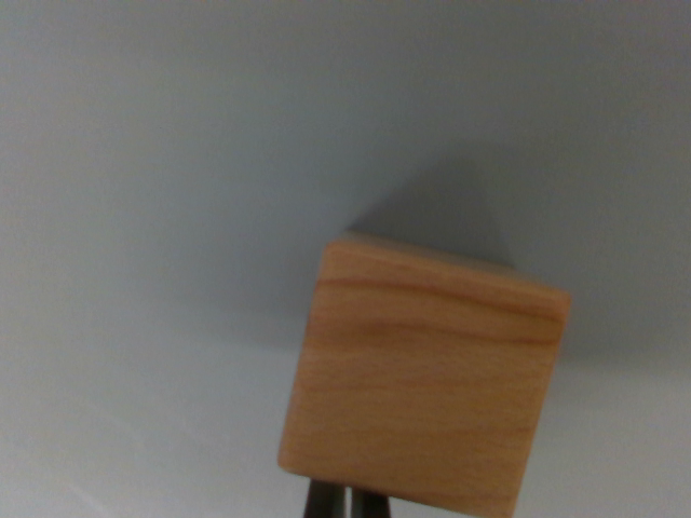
Which is closer: the point at 163,163, the point at 419,366? -> The point at 419,366
Estimate the camera's range to the point at 565,99. -> 149mm
Give the depth of the point at 150,286 relative to the camera. -> 158mm
At what distance from the camera does the point at 94,249 appear? -> 158mm
